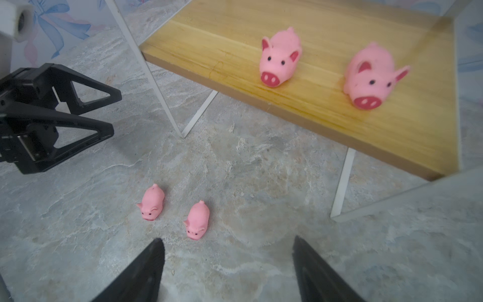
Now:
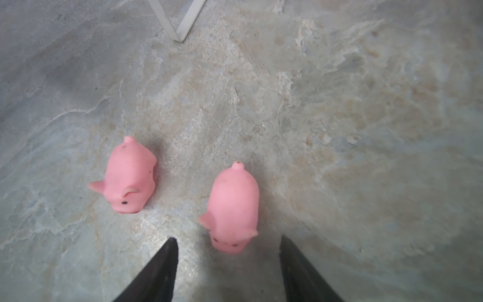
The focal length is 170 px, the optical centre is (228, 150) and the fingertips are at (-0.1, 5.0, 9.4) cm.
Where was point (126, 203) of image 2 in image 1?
[150, 214]
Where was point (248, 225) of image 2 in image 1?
[202, 225]
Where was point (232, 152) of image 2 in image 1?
[201, 195]
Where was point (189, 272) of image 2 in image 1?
[174, 250]
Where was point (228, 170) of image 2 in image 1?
[197, 203]
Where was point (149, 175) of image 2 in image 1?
[161, 202]
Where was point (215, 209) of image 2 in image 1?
[190, 218]
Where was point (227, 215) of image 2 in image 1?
[194, 222]
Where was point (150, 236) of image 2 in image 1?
[156, 233]
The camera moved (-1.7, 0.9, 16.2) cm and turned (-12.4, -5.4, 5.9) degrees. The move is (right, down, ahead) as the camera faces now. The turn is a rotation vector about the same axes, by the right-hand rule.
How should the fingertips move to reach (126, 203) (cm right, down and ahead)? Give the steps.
Same point in image 1: (150, 214)
Lens distortion: small
Corrected for the turn = (150, 214) rotated by (12.4, 5.4, -5.9) degrees = (177, 179)
Parallax in x = 177 − 126 = 51 px
Pixels from centre = 177 − 228 = -51 px
Depth = (focal length × move right − pixels from centre × move ahead) / parallax = (170 × (-1.7) − (-51) × 16.2) / 51 = (-289 − (-826.2)) / 51 = 537.2 / 51 = 10.5 cm
Right of the camera ≈ -6.3 cm
Down from the camera ≈ 3.1 cm
Offset = (right, down, depth) − fingertips = (-6.3, 3.1, 10.5) − (-0.1, 5.0, 9.4) = (-6.2, -1.9, 1.1) cm
If I closed now, would that point be between the fingertips? no
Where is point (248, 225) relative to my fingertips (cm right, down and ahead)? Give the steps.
Same point in image 1: (202, 225)
Lens distortion: small, but non-square pixels can throw off triangulation
Estimated depth ≈ 9.3 cm
Right of the camera ≈ 1.1 cm
Down from the camera ≈ 3.8 cm
Offset = (right, down, depth) − fingertips = (1.1, 3.8, 9.3) − (-0.1, 5.0, 9.4) = (1.2, -1.2, -0.1) cm
If I closed now, would that point be between the fingertips? maybe
